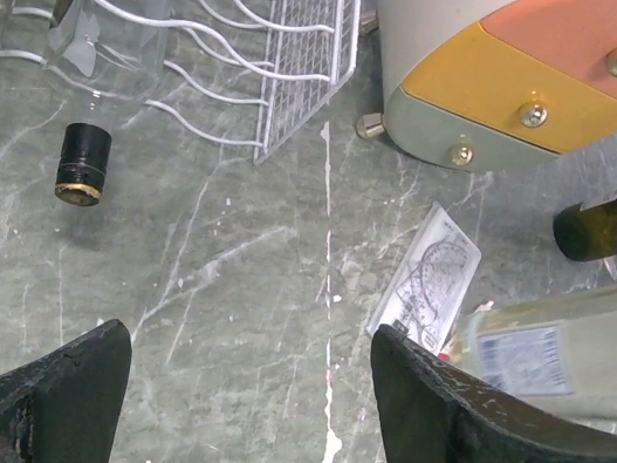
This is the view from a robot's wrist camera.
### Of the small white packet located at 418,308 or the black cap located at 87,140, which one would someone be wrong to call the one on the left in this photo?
the small white packet

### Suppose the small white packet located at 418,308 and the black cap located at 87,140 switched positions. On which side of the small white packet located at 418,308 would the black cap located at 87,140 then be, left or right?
right

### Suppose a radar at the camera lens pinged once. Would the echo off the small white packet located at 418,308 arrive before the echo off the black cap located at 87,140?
no

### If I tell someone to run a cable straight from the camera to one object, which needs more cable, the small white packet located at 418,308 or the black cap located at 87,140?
the small white packet

